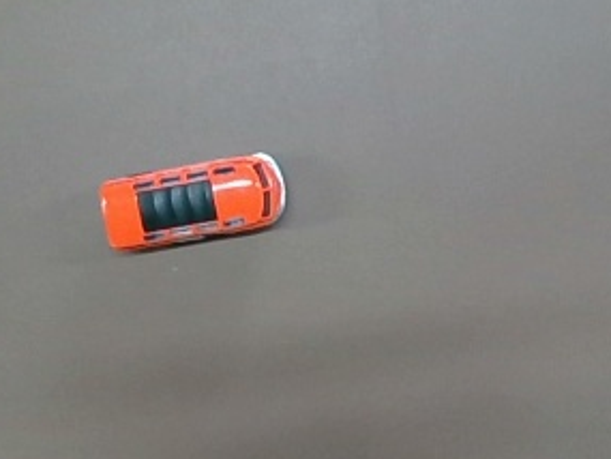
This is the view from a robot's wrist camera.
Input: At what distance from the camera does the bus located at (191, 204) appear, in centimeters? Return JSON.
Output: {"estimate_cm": 55.8}
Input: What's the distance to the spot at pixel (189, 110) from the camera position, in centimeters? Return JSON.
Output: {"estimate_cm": 60.1}
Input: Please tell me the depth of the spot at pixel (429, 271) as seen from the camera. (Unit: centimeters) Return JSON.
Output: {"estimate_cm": 60.5}
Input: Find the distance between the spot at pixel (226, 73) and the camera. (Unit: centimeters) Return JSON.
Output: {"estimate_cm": 59.8}
